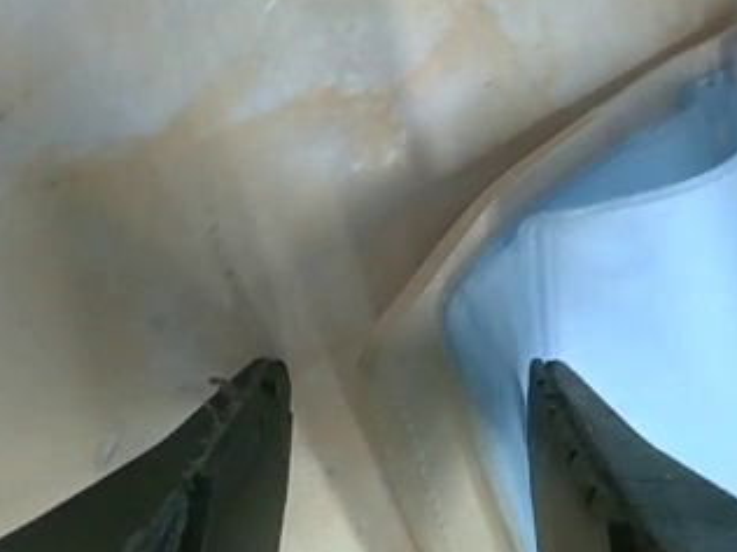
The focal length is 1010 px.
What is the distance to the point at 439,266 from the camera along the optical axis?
15.9cm

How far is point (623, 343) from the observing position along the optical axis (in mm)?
165

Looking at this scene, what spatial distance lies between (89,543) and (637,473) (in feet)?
0.17

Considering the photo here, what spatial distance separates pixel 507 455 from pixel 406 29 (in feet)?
0.25

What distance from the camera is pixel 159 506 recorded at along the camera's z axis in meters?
0.09

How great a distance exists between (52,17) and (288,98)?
3.3 cm

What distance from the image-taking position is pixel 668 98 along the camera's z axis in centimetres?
16.5

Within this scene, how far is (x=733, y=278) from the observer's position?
164mm

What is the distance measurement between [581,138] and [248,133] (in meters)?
0.06

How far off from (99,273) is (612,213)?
0.08 metres

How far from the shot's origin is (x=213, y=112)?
13.5 cm

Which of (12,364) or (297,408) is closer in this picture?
(12,364)

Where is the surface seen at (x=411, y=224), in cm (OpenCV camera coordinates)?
(0.7, -0.8, 15.5)

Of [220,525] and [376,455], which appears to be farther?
[376,455]

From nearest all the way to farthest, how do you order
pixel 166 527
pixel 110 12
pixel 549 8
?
pixel 166 527 < pixel 110 12 < pixel 549 8

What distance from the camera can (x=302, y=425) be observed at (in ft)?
0.53

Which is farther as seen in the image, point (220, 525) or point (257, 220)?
point (257, 220)

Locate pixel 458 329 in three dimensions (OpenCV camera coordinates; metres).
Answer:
(0.015, 0.009, 0.164)

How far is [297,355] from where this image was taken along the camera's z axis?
0.15m

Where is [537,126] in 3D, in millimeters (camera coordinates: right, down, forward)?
(27, -24, 158)

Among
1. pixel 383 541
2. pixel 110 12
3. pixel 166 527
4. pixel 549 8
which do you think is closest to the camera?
pixel 166 527

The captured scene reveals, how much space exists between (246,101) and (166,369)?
0.04 metres

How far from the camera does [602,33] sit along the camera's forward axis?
15.6 centimetres
